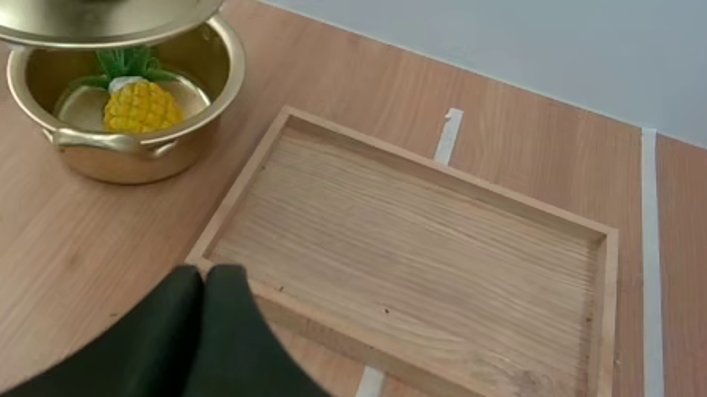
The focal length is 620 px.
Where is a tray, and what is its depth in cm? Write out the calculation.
Pixel: (417, 262)
Edge pixels: (224, 201), (616, 352)
Size in pixels = sqrt((616 - 224)^2 + (352 - 201)^2) = 420 px
Physical size: about 26.0 cm
Depth = focal length * physical size / size in pixels = 620 * 26.0 / 420 = 38.4 cm
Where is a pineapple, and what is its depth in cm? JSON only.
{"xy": [139, 105], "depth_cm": 43.0}
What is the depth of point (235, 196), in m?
0.422
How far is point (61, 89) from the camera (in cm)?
48.3
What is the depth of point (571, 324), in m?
0.394
